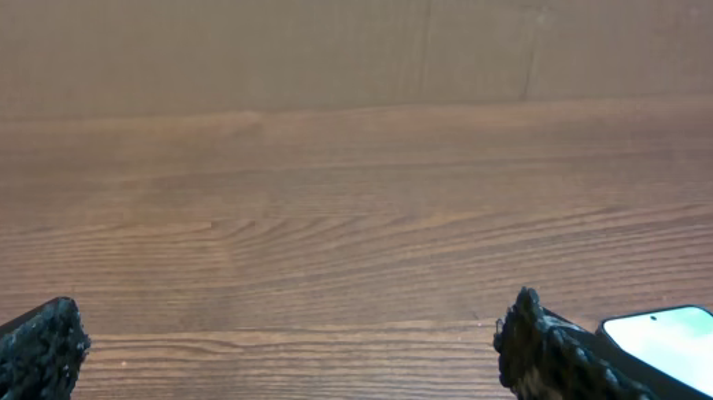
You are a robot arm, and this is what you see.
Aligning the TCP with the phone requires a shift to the right.
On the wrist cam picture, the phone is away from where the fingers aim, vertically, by 14.3 centimeters down.
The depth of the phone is 27.1 centimeters.
